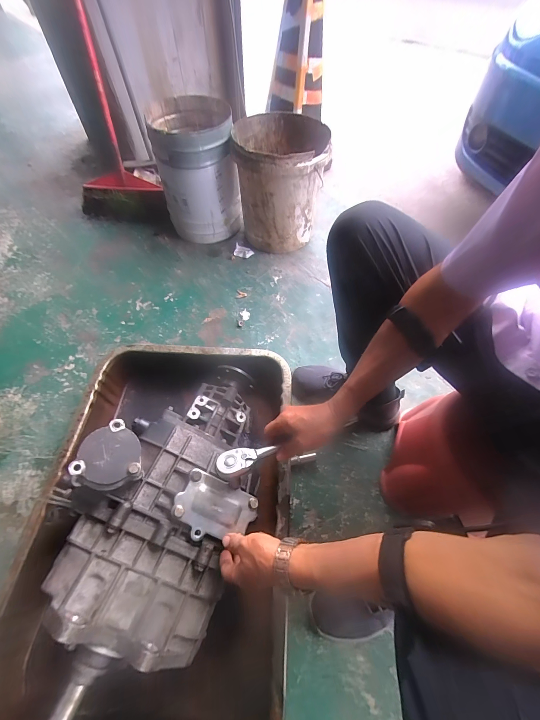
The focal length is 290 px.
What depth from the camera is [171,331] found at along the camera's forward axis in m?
0.840

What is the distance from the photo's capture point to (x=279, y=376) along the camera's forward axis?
680 millimetres

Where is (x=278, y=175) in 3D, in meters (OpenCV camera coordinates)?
(0.024, -0.503, 0.794)

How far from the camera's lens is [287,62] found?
1.242m

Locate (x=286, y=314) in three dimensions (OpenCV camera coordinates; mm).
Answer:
(50, -137, 887)

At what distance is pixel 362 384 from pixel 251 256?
0.754 metres

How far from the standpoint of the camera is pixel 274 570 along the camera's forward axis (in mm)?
333

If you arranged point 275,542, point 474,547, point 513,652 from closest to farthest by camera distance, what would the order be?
point 513,652
point 474,547
point 275,542

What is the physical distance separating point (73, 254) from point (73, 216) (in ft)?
0.766

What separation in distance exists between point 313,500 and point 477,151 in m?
1.370

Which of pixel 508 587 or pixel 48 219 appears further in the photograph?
pixel 48 219

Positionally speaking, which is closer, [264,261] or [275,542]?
[275,542]

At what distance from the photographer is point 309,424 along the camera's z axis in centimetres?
41.4

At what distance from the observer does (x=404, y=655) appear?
22.8 cm

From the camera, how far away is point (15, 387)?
2.364 ft

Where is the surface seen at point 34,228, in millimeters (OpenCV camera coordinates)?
(-853, -478, 1057)

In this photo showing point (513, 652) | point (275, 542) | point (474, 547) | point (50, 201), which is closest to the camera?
point (513, 652)

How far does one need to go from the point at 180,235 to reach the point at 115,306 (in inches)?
13.58

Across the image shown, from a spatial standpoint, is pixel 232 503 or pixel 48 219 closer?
pixel 232 503

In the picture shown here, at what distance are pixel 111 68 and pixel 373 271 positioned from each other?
1.137m

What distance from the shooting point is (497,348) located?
38.3cm

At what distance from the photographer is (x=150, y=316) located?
2.851ft

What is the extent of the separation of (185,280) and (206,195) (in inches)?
10.78
